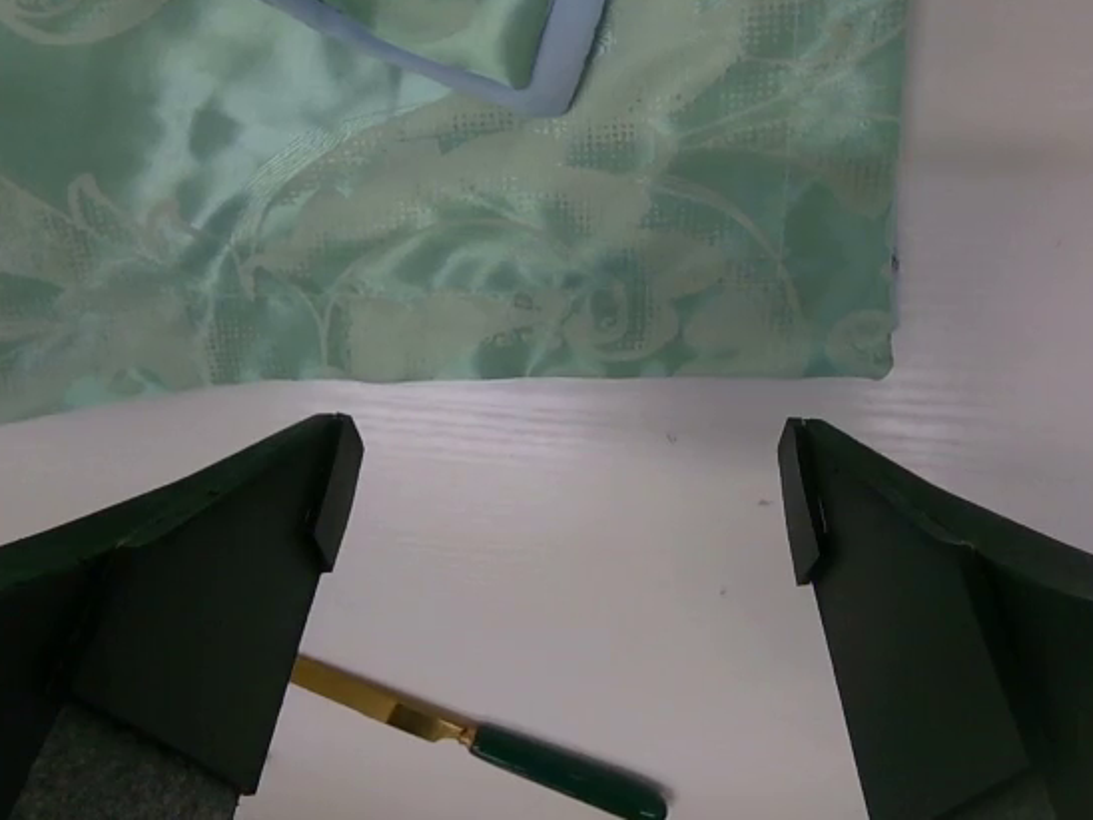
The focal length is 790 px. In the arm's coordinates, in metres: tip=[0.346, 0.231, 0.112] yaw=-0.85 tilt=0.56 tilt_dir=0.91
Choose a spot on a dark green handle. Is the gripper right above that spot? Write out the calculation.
Dark green handle: at (571, 775)
Where the gripper would land: (614, 304)
Offset right in the picture ≈ -0.015 m
Offset up in the picture ≈ -0.191 m
Picture right, in the arm's axes = (cos(yaw), sin(yaw)) = (cos(-0.85), sin(-0.85)) = (0.660, -0.751)
Picture up, in the arm's axes = (-sin(yaw), cos(yaw)) = (0.751, 0.660)
Move = offset right · picture right + offset up · picture up = -0.015 · (0.660, -0.751) + (-0.191) · (0.751, 0.660) = (-0.153, -0.115) m
New position = tip + move = (0.346, 0.231) + (-0.153, -0.115) = (0.193, 0.116) m
Length of the move = √((-0.153)² + (-0.115)²) = 0.191 m
Lined up (within 0.02 m)? 0.191 ≥ 0.02, so no
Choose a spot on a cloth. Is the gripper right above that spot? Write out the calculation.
Cloth: at (194, 192)
Where the gripper would land: (614, 304)
Offset right in the picture ≈ -0.127 m
Offset up in the picture ≈ 0.031 m
Picture right, in the arm's axes = (cos(yaw), sin(yaw)) = (cos(-0.85), sin(-0.85)) = (0.660, -0.751)
Picture up, in the arm's axes = (-sin(yaw), cos(yaw)) = (0.751, 0.660)
Move = offset right · picture right + offset up · picture up = -0.127 · (0.660, -0.751) + 0.031 · (0.751, 0.660) = (-0.061, 0.116) m
New position = tip + move = (0.346, 0.231) + (-0.061, 0.116) = (0.285, 0.347) m
Length of the move = √((-0.061)² + 0.116²) = 0.131 m
Lined up (within 0.02 m)? 0.131 ≥ 0.02, so no
